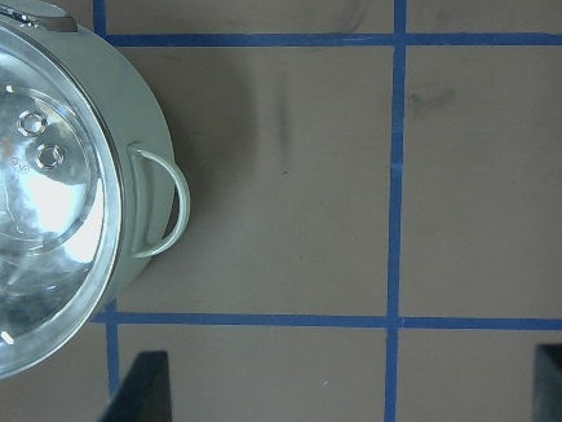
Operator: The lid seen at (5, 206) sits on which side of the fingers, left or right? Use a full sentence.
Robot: The side of the gripper that the lid seen at (5, 206) is on is the left.
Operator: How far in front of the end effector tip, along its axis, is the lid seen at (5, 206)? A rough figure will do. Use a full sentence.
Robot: The approach depth from the fingertips to the lid seen at (5, 206) is about 29 centimetres.
